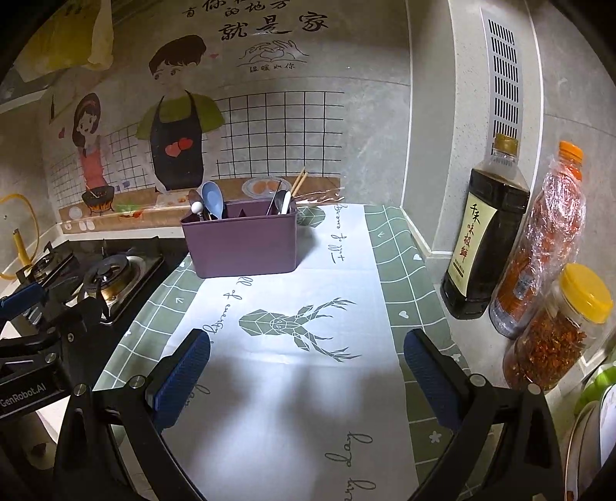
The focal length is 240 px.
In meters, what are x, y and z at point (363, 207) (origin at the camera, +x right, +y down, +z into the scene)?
(0.126, -0.121, 0.509)

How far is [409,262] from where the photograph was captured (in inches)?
14.56

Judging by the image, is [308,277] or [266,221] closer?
[266,221]

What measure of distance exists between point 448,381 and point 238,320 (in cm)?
29.1

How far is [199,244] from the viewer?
0.35m

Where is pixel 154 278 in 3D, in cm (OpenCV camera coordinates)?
(-28.6, 3.1, 37.9)

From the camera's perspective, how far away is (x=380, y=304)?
33.7 cm

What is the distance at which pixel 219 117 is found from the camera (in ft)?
1.40

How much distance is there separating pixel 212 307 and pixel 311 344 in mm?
160

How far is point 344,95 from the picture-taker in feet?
1.28

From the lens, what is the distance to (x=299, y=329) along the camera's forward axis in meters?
0.30

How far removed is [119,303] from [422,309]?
0.49 meters

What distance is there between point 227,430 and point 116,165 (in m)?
0.73

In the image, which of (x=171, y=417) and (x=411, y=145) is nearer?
(x=171, y=417)

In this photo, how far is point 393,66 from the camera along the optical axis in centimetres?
33.7

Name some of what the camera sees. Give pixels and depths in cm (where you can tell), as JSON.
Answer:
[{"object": "soy sauce bottle", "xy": [485, 231], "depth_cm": 22.8}, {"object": "orange-capped bottle", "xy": [539, 247]}, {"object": "green-and-white mat", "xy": [293, 405], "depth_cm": 21.2}, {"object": "two-burner gas stove", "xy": [96, 274]}, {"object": "yellow-lidded chilli jar", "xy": [558, 328]}, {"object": "blue spoon", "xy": [214, 199], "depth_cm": 38.2}]

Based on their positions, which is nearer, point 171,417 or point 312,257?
point 171,417

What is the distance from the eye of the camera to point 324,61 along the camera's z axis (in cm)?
34.9
